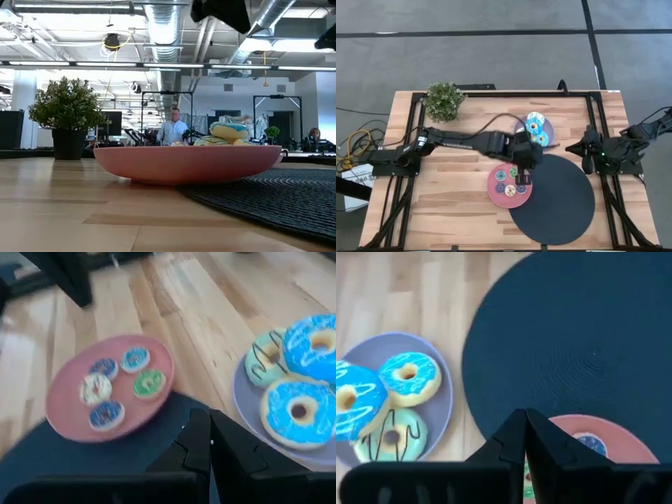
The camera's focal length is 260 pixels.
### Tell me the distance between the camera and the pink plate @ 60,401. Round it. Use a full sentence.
The distance from the camera to the pink plate @ 60,401 is 39 cm.

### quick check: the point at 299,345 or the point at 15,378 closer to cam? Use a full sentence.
In the depth comparison of the point at 299,345 and the point at 15,378, the closer one is the point at 299,345.

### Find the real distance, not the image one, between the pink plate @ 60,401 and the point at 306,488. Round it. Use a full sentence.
Taking depth into account, the pink plate @ 60,401 and the point at 306,488 are 40 cm apart.

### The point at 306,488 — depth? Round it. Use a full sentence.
In camera coordinates, the point at 306,488 has a depth of 4 cm.

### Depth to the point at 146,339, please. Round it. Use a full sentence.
The point at 146,339 sits 43 cm from the camera.

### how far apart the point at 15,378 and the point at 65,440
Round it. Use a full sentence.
The segment joining the point at 15,378 and the point at 65,440 has a length of 20 cm.

